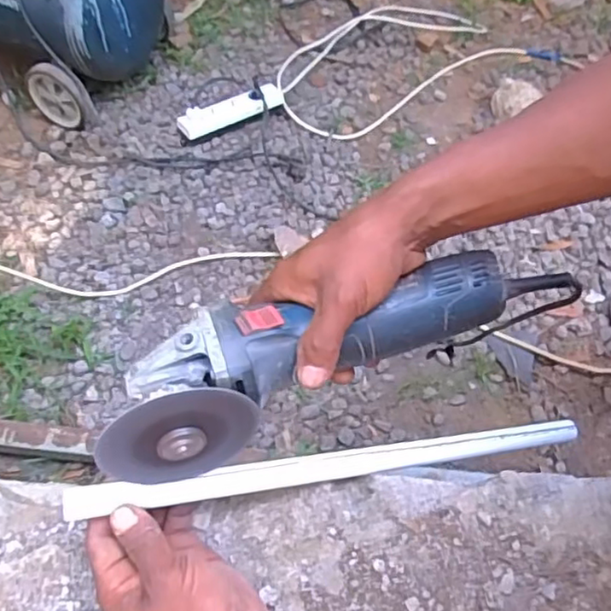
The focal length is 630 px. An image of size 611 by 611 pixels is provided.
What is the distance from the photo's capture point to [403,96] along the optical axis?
1.488 metres

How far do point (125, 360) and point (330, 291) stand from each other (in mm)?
730

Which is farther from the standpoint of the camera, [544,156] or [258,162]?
[258,162]

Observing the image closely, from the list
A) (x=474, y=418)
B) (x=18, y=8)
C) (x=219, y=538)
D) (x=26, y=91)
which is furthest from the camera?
(x=26, y=91)

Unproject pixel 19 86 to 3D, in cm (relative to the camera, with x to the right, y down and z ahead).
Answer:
(-64.0, -48.9, 141.5)

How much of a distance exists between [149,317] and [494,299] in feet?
2.565

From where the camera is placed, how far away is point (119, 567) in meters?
0.395

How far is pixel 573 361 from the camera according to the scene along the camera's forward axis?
111.3 cm

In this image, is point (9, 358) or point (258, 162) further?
point (258, 162)

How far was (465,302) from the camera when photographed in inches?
16.91

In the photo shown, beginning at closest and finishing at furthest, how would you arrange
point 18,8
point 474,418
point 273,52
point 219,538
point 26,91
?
1. point 219,538
2. point 474,418
3. point 18,8
4. point 26,91
5. point 273,52

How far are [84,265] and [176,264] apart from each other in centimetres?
17.0

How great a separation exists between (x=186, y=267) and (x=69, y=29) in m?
0.507

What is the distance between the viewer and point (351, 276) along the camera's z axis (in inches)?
15.52

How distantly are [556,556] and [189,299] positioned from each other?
0.814 meters

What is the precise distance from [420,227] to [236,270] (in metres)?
0.791

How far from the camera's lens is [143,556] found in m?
0.387

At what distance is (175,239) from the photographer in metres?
1.203

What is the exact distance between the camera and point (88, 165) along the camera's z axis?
1.314 metres

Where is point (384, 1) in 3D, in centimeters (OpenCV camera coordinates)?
(21.2, -81.8, 170.4)

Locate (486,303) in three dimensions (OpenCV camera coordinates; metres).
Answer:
(0.124, -0.001, 0.434)

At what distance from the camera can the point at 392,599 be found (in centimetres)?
44.1

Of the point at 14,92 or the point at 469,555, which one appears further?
the point at 14,92
